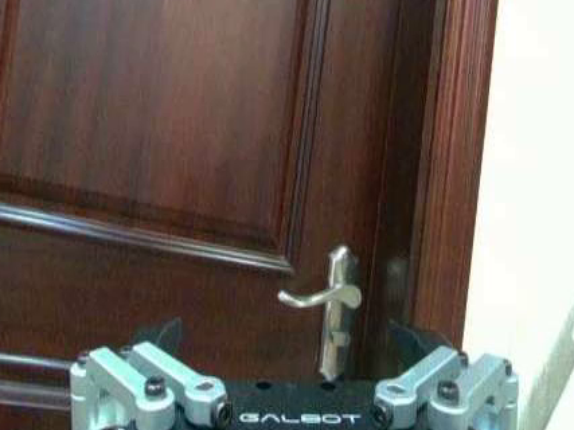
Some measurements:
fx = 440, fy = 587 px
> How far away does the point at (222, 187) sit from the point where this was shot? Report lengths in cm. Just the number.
60
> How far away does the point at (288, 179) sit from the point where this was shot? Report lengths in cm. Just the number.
62
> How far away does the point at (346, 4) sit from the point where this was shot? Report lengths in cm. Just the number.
63
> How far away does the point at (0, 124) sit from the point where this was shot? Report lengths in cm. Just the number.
52
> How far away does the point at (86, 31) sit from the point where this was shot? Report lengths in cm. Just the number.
54
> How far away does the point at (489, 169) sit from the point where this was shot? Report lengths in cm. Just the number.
59
